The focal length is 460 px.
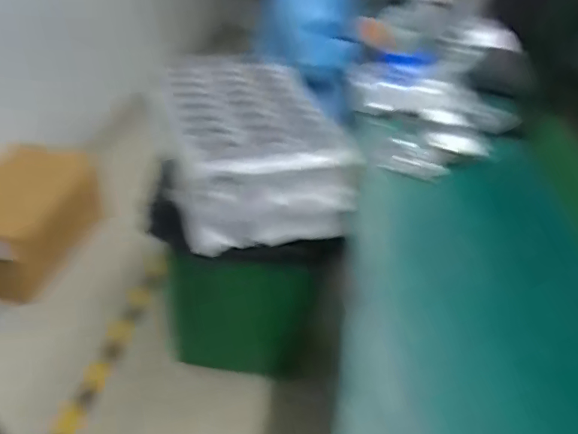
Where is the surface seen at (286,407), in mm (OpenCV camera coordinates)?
(-9, 494, 1190)

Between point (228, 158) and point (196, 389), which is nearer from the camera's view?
point (228, 158)

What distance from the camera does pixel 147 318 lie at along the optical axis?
1325 mm

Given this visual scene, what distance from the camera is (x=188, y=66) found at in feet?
3.562

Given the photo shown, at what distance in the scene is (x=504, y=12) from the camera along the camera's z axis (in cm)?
156.5

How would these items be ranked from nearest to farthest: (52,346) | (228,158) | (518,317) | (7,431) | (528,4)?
(518,317)
(228,158)
(7,431)
(52,346)
(528,4)

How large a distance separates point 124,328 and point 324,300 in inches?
23.42

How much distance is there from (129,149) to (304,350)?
889 millimetres

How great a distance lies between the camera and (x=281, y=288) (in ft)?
3.995

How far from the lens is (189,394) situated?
1.235 meters

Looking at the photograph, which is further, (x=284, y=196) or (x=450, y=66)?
(x=450, y=66)

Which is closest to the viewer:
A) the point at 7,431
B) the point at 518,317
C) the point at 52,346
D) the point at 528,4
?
the point at 518,317

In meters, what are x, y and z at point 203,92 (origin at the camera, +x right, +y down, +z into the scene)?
(-0.193, -0.282, 1.025)

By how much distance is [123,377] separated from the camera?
1.238m

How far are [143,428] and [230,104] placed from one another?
83.6 centimetres

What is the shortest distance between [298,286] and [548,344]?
0.723 meters

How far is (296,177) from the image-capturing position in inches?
31.22

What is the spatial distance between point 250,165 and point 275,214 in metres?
0.105

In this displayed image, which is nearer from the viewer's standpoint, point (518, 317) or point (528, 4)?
point (518, 317)

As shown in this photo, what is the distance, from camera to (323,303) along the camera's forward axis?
122.6 cm

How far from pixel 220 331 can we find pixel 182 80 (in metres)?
0.677

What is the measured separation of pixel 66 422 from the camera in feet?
3.679

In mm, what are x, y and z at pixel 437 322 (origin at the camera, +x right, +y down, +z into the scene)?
(174, 124, 549)
